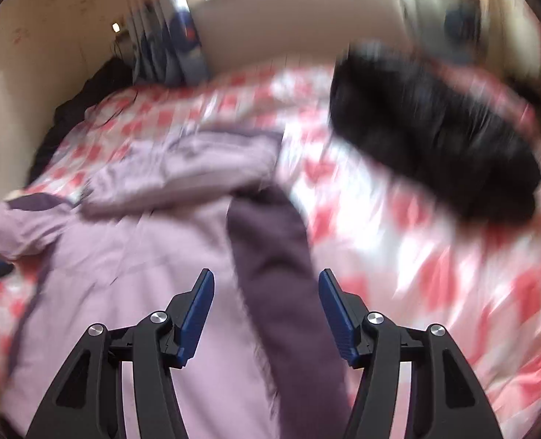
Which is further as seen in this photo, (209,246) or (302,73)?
(302,73)

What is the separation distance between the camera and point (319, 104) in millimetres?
536

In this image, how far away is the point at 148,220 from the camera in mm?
329

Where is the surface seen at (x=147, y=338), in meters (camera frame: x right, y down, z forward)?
(-0.041, 0.040, 0.060)

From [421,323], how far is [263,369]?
0.155 meters

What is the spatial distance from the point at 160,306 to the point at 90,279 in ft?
0.481

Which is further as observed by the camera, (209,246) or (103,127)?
(103,127)

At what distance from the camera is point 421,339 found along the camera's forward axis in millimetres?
64

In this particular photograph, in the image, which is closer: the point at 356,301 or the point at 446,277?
the point at 356,301

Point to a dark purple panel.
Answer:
(284, 289)

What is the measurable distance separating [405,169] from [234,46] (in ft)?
2.858

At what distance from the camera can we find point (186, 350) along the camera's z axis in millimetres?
67

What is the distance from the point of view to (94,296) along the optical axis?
22.8cm

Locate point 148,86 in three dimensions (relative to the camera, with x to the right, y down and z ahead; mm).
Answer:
(-526, -575, 748)

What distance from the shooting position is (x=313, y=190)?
0.323m

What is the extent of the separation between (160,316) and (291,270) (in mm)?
161

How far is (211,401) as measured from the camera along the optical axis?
15.8 cm

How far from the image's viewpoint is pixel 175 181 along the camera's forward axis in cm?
33.2
